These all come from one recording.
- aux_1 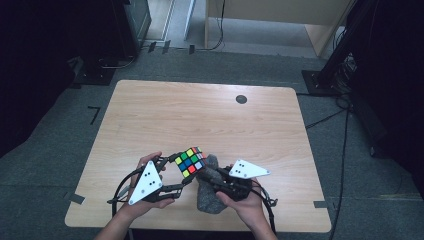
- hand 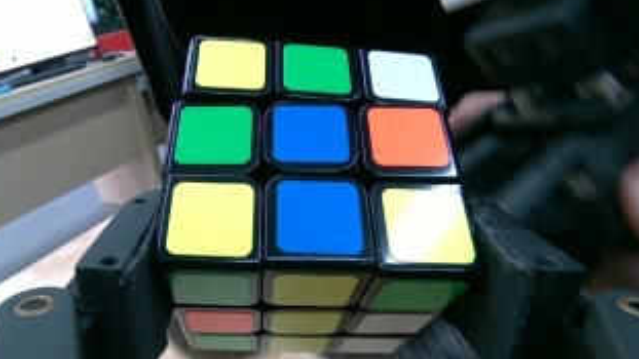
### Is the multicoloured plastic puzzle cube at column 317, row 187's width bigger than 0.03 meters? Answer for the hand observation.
Yep

